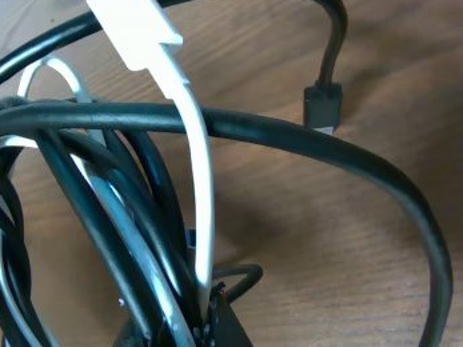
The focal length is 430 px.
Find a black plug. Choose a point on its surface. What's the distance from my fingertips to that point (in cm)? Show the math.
Where the fingertips would meet: at (167, 338), depth ≈ 9.5 cm
Black plug: at (322, 96), depth ≈ 20.3 cm
Ahead = object depth - fingertip depth = 20.3 - 9.5 = 10.8 cm
Right of the fingertips ≈ 7.3 cm
Down from the fingertips ≈ -7.4 cm
Straight-line distance = sqrt(ahead^2 + right^2 + down^2) = sqrt(10.8^2 + 7.3^2 + (-7.4)^2) = 15.0 cm
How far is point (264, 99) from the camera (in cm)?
23.7
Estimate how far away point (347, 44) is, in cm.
21.2
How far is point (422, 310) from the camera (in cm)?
16.4
